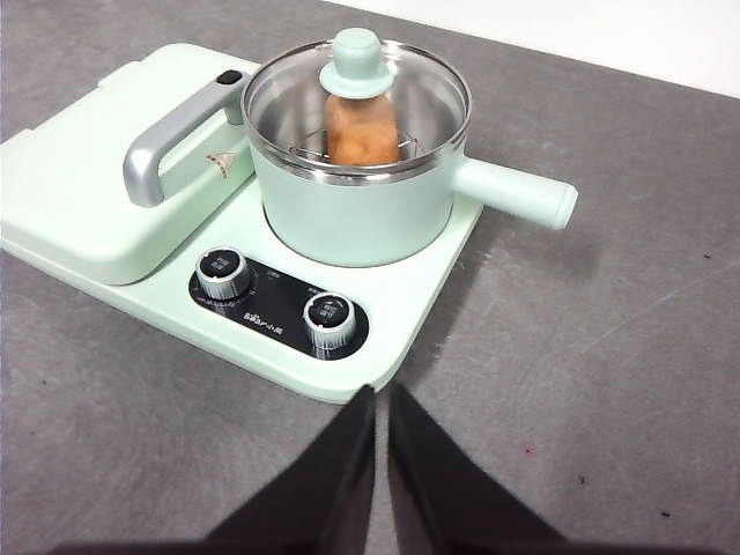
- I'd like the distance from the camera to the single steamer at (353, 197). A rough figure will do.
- It's roughly 33cm from the lens.
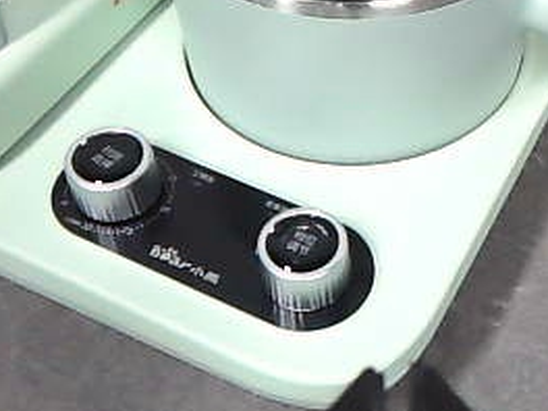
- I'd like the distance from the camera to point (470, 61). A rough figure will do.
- It's roughly 35cm from the lens.
